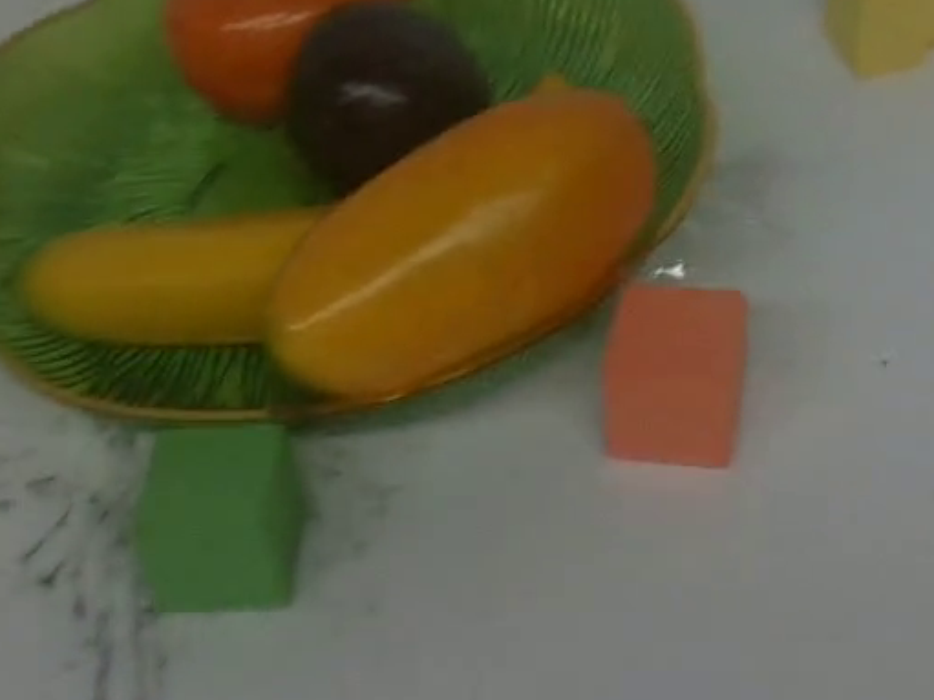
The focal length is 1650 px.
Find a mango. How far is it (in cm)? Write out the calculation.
Location: (477, 243)
Endpoints: (271, 352), (651, 147)
Apparent size = √((651 − 271)² + (352 − 147)²) = 432 px
Real size ≈ 11.7 cm
Distance from the camera = focal length × real size ÷ apparent size = 1650 × 11.7 ÷ 432 = 44.7 cm
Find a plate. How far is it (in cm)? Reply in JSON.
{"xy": [88, 143], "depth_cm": 55.6}
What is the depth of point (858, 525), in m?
0.429
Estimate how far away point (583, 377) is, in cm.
47.8
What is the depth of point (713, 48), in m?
0.588
